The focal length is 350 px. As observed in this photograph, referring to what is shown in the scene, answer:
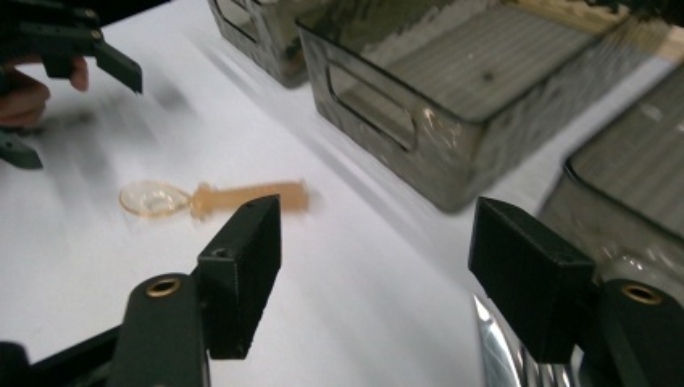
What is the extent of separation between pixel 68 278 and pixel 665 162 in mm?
388

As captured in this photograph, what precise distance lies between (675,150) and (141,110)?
0.421 metres

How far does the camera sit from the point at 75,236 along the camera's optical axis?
9.67 inches

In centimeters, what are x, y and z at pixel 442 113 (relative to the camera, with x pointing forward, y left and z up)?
(16.5, -4.8, 3.8)

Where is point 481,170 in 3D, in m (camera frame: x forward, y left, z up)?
(0.194, -0.078, 0.013)

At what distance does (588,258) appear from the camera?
0.225ft

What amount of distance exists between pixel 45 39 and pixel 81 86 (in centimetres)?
3.8

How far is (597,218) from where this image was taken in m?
0.131

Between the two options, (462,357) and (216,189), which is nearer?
(462,357)

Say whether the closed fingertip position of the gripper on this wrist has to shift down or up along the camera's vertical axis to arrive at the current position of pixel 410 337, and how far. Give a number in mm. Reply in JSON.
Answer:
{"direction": "down", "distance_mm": 66}

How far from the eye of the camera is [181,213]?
0.246 m

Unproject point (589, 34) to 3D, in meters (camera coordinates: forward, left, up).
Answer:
(0.314, -0.224, 0.144)

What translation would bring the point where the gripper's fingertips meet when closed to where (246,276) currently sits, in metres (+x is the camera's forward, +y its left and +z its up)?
(-0.041, 0.028, -0.010)

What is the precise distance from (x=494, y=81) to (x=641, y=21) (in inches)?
3.80

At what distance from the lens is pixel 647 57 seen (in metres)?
0.275

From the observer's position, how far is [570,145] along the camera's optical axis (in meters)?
0.240

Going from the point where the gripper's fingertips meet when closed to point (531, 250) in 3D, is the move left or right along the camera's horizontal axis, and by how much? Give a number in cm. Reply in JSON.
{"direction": "right", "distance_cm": 3.2}

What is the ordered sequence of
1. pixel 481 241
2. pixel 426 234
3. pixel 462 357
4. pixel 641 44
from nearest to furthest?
pixel 481 241 < pixel 462 357 < pixel 426 234 < pixel 641 44

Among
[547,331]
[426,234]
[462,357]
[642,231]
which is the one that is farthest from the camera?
[426,234]

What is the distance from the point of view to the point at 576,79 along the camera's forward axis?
199mm

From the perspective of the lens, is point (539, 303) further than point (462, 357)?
No

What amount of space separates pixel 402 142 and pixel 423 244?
2.43 inches

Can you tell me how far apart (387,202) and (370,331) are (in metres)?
0.082

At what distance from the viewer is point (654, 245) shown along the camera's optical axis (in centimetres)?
11.9

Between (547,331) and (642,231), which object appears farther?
(642,231)

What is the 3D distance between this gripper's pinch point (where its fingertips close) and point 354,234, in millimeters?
107

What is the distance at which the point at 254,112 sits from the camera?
0.305m
